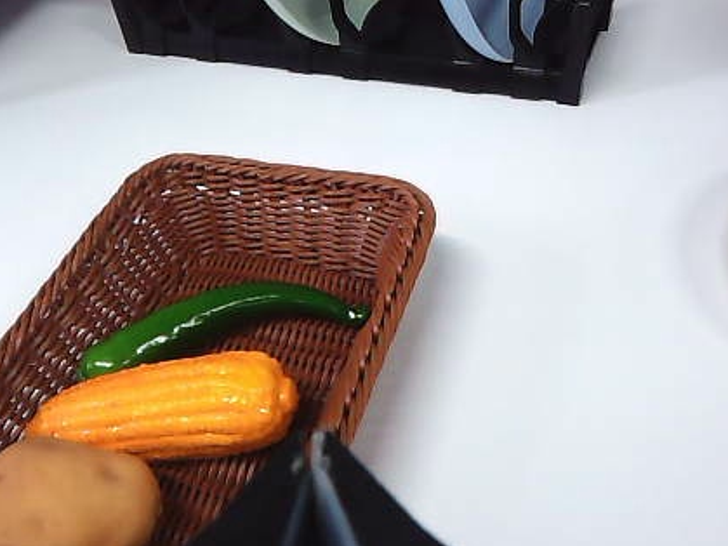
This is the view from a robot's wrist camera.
Depth to the desk @ 577,409, please. Use mm.
about 413 mm

Give me the range from the camera to the point at 522,357. Use mm.
about 440 mm

What's the range from the camera to the point at 355,348? Use mm.
about 371 mm

Could you estimate how far the point at 237,75 is from the camera? Use mm.
about 671 mm

Depth to the point at 167,397, please. Use mm.
about 362 mm

If I'm looking through this camera, how far away is the point at 167,80? Use mm.
about 676 mm

Is it the point at 273,56 or the point at 662,501 that's closer to the camera?
the point at 662,501

What is the direct line distance between the desk @ 577,409 and the point at 167,397? Use mm.
about 210 mm

